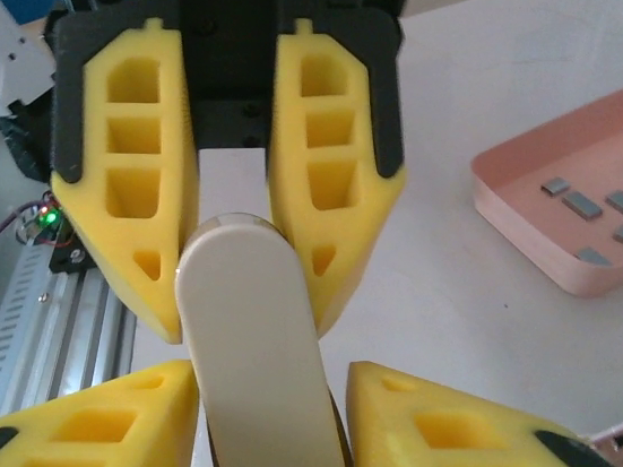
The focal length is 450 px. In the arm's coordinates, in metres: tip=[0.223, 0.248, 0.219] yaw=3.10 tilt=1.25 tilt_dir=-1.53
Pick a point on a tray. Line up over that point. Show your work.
Tray: pixel (518, 228)
Going straight down, the gripper lands at: (273, 381)
Gap right in the image ≈ 0.139 m
Gap up in the image ≈ 0.178 m
Image right, in the arm's axes = (cos(yaw), sin(yaw)) = (cos(3.10), sin(3.10)) = (-0.999, 0.042)
Image up, in the arm's axes = (-sin(yaw), cos(yaw)) = (-0.042, -0.999)
Move = gap right · image right + gap up · image up = 0.139 · (-0.999, 0.042) + 0.178 · (-0.042, -0.999) = (-0.146, -0.172) m
Goal = tip + move = (0.223, 0.248) + (-0.146, -0.172) = (0.077, 0.076) m
Distance to move = √((-0.146)² + (-0.172)²) = 0.226 m
Lined up to begin with (within 0.02 m)? 0.226 ≥ 0.02, so no
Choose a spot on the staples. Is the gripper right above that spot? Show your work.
Staples: pixel (583, 205)
Going straight down, the gripper lands at: (273, 381)
Gap right in the image ≈ 0.201 m
Gap up in the image ≈ 0.209 m
Image right, in the arm's axes = (cos(yaw), sin(yaw)) = (cos(3.10), sin(3.10)) = (-0.999, 0.042)
Image up, in the arm's axes = (-sin(yaw), cos(yaw)) = (-0.042, -0.999)
Move = gap right · image right + gap up · image up = 0.201 · (-0.999, 0.042) + 0.209 · (-0.042, -0.999) = (-0.210, -0.200) m
Goal = tip + move = (0.223, 0.248) + (-0.210, -0.200) = (0.013, 0.048) m
Distance to move = √((-0.210)² + (-0.200)²) = 0.290 m
Lined up (within 0.02 m)? 0.290 ≥ 0.02, so no
